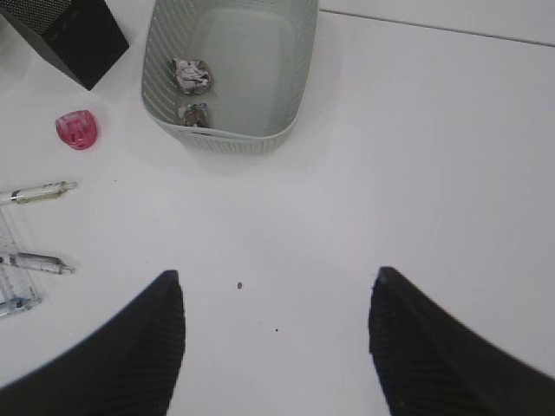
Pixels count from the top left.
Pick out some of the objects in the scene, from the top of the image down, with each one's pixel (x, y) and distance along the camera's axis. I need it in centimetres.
1. black box: [82, 39]; 42.8 cm
2. gray plastic bin: [257, 53]; 50.0 cm
3. crumpled wrapper: [193, 77]; 45.8 cm
4. crumpled wrapper: [193, 115]; 45.6 cm
5. red plastic object: [78, 129]; 45.8 cm
6. clear pen: [48, 191]; 44.8 cm
7. clear pen: [30, 262]; 43.2 cm
8. clear plastic ruler: [18, 292]; 43.0 cm

